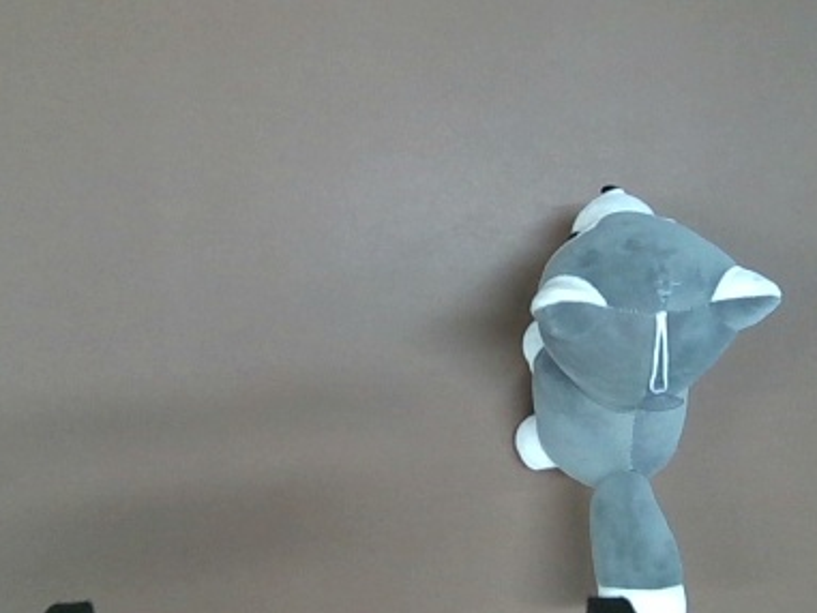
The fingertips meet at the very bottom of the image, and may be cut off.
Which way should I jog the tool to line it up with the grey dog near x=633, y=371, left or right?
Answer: I'm going with right.
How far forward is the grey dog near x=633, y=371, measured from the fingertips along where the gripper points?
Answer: 30.6 cm forward.
